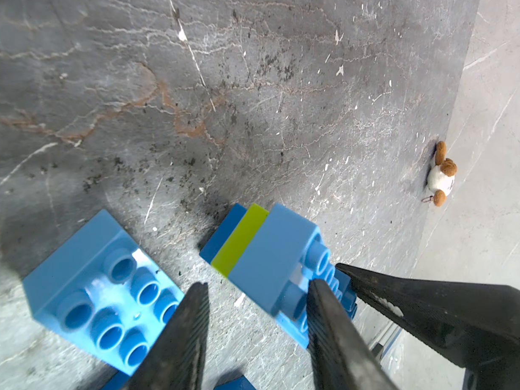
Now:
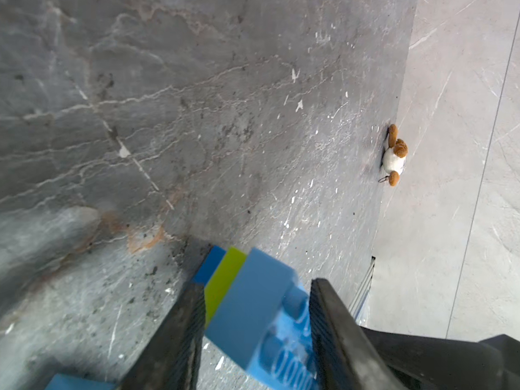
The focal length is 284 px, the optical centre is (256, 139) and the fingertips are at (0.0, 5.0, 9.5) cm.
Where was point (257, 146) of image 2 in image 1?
[296, 90]
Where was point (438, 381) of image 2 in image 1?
[461, 317]
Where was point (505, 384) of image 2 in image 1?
out of view
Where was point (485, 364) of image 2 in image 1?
[510, 301]
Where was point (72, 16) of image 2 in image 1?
out of view
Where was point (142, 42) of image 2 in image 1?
out of view
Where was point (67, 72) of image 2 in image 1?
out of view
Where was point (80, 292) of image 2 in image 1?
[131, 144]
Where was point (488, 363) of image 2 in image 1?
[513, 301]
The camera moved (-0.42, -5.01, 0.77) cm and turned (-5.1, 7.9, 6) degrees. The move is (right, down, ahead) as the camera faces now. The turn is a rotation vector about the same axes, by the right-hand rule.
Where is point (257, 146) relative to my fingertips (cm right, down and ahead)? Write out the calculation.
In image 1: (296, 90)
Lens distortion: small
Without the rotation = (296, 90) rotated by (5.1, -7.9, -6) degrees = (250, 62)
Disparity in y = 62 - 146 = -84 px
Pixels from centre = 62 - 139 = -77 px
Depth = (focal length · move down - pixels from centre · move ahead) / disparity = (284 · (-5.01) - (-77) · 0.77) / (-84) = (-1422.84 - (-59.29)) / (-84) = -1363.55 / (-84) = 16.2 cm
Right of the camera = (x - centre x) · depth / focal length = (257 - 256) · 16.2 / 284 = 0.1 cm
Down from the camera = (y - centre y) · depth / focal length = (146 - 139) · 16.2 / 284 = 0.4 cm
Offset = (right, down, depth) - fingertips = (0.1, 0.4, 16.2) - (0.0, 5.0, 9.5) = (0.1, -4.6, 6.7) cm
If I closed now, would that point be between the fingertips? no
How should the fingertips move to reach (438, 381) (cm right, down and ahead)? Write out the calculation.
In image 1: (461, 317)
Lens distortion: small
Without the rotation = (461, 317) rotated by (5.1, -7.9, -6) degrees = (413, 253)
Disparity in y = 253 - 381 = -128 px
Pixels from centre = 253 - 139 = 114 px
Depth = (focal length · move down - pixels from centre · move ahead) / disparity = (284 · (-5.01) - 114 · 0.77) / (-128) = (-1422.84 - 87.78) / (-128) = -1510.62 / (-128) = 11.8 cm
Right of the camera ≈ 7.5 cm
Down from the camera ≈ 9.4 cm
Offset = (right, down, depth) - fingertips = (7.5, 9.4, 11.8) - (0.0, 5.0, 9.5) = (7.5, 4.4, 2.3) cm
If I closed now, would that point be between the fingertips? no
